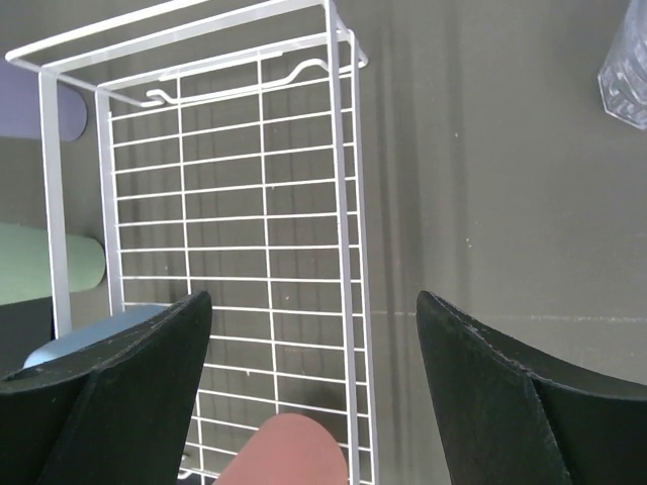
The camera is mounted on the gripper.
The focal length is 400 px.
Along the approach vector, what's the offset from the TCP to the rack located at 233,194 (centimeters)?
Something like 21.0 cm.
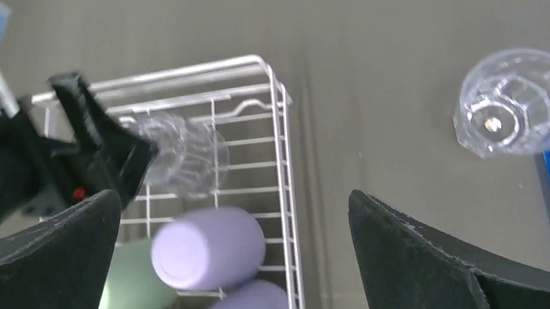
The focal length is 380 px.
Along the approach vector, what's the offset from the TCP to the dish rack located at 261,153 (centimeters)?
Something like 20.2 cm.
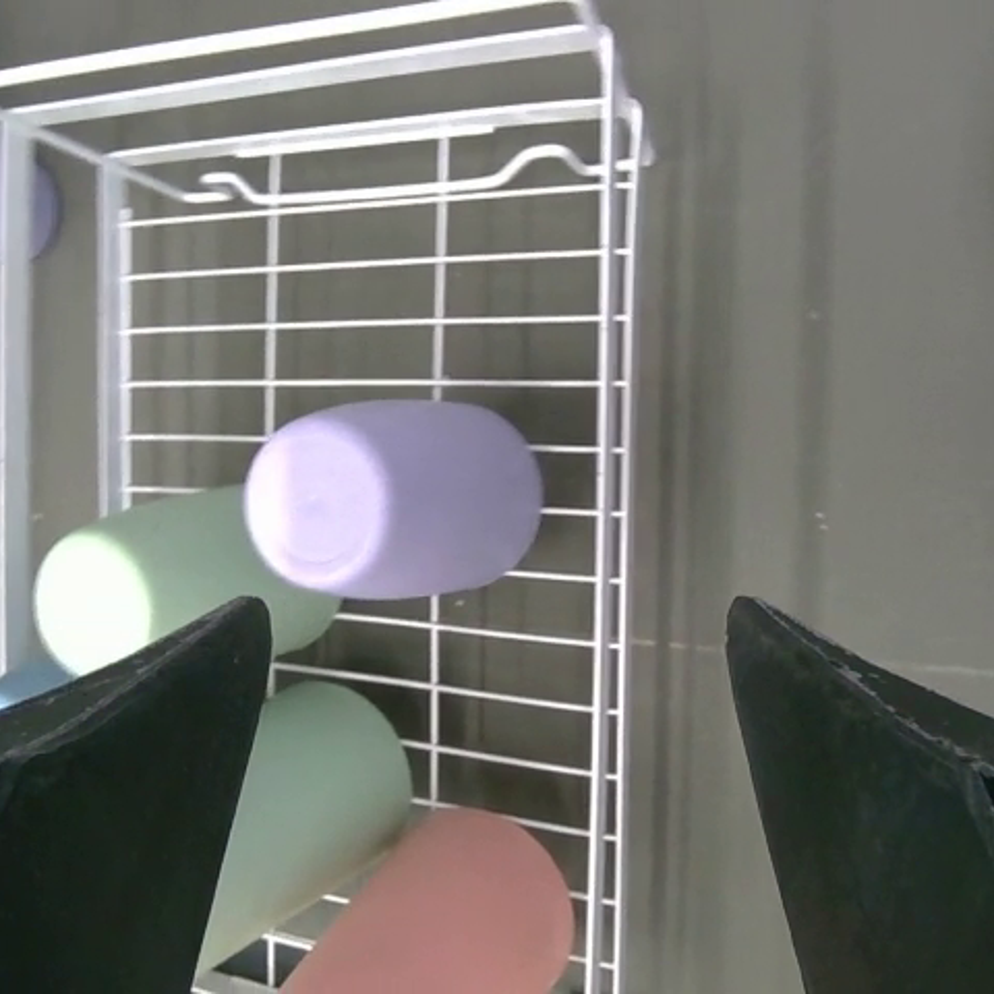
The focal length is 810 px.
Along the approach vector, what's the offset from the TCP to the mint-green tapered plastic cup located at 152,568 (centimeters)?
Something like 7.8 cm.
